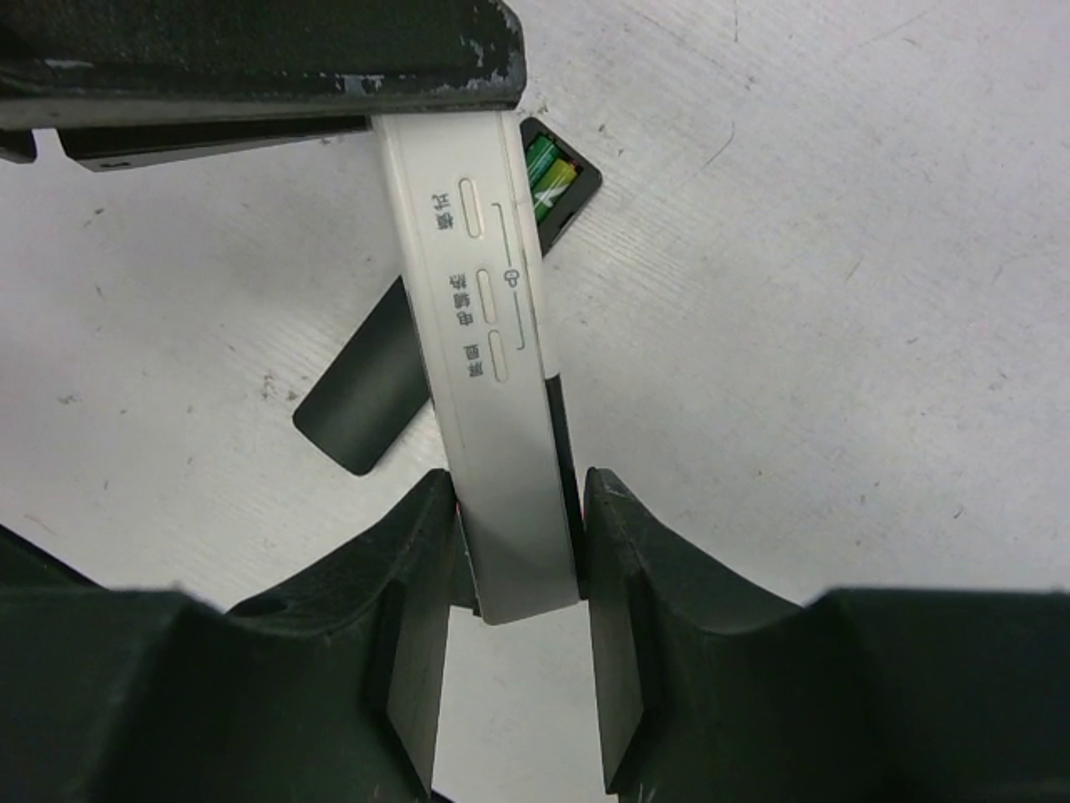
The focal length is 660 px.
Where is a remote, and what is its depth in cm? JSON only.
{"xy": [455, 166], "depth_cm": 11.1}
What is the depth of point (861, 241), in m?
0.247
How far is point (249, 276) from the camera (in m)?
0.263
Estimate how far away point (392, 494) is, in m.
0.271
